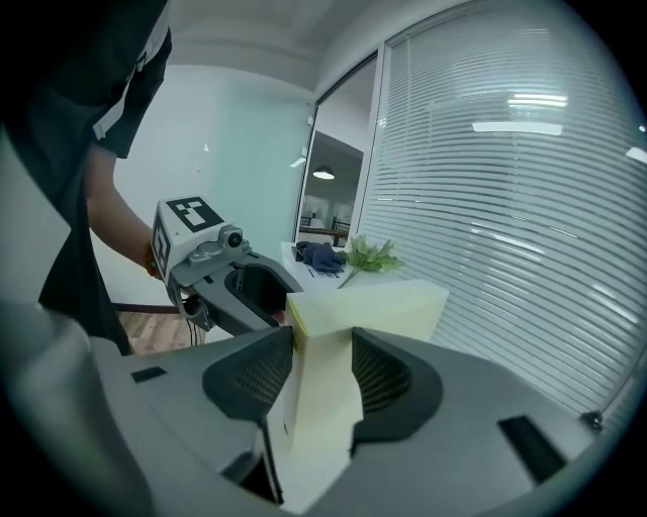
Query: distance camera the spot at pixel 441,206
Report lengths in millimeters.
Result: 401
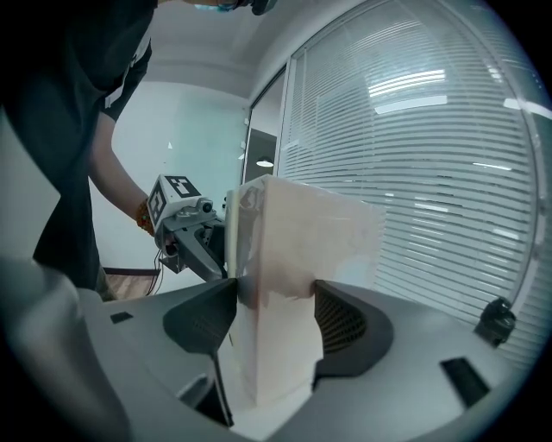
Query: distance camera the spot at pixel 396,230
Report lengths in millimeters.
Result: 295
